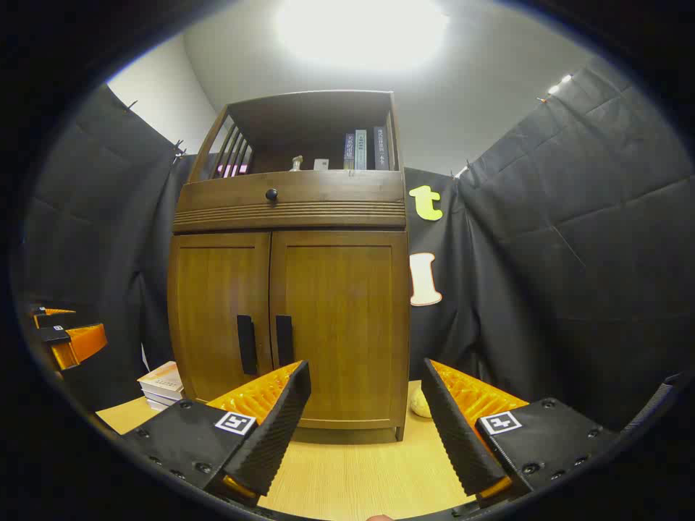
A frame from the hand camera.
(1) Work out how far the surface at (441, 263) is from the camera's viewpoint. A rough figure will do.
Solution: 1.22 metres
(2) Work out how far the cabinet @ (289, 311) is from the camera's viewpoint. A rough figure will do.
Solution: 0.41 metres
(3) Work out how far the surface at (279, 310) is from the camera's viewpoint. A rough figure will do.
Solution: 0.42 metres
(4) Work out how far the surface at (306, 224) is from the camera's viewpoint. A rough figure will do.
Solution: 0.44 metres
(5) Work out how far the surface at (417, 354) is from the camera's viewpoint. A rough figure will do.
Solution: 1.13 metres
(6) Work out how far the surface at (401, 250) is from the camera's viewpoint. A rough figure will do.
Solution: 0.43 metres
